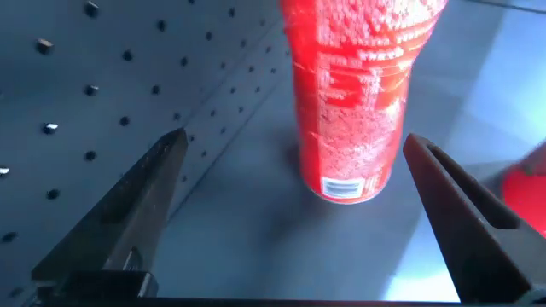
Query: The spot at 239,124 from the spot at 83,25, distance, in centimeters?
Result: About 14.3 centimeters.
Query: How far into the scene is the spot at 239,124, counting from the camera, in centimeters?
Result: About 24.9 centimeters.
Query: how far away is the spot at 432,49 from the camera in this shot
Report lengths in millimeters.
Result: About 283 millimeters.
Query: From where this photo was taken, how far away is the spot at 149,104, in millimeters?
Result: About 163 millimeters.
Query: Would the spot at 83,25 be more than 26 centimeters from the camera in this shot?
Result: No.
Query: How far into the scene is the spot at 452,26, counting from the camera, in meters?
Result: About 0.300 meters.
